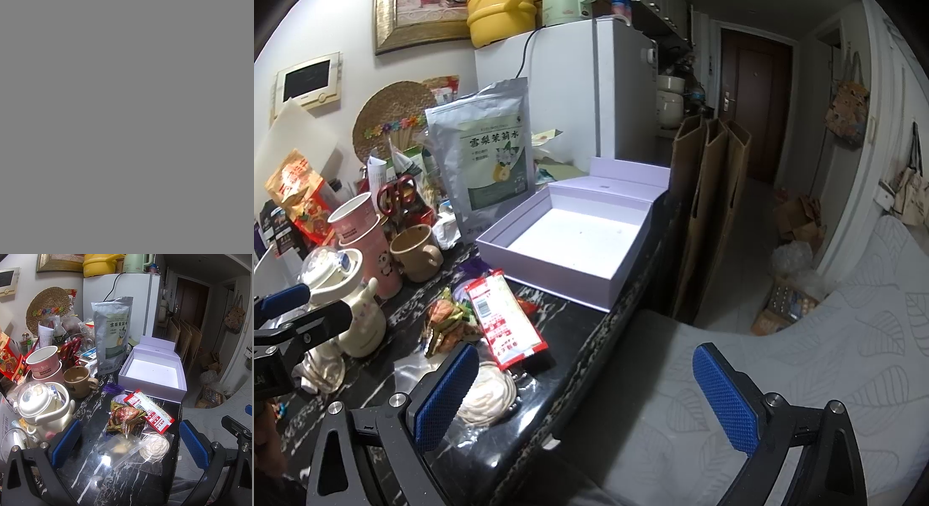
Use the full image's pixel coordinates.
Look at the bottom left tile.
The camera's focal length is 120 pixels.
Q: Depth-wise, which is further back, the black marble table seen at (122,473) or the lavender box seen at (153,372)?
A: The lavender box
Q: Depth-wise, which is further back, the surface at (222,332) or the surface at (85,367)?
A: The surface at (222,332)
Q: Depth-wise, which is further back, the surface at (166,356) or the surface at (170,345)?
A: The surface at (170,345)
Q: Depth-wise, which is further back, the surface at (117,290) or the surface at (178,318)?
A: The surface at (178,318)
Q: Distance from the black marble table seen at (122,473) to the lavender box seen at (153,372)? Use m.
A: 0.387 m
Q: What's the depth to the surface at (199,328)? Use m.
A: 2.727 m
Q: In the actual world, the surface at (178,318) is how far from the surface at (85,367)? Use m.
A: 3.415 m
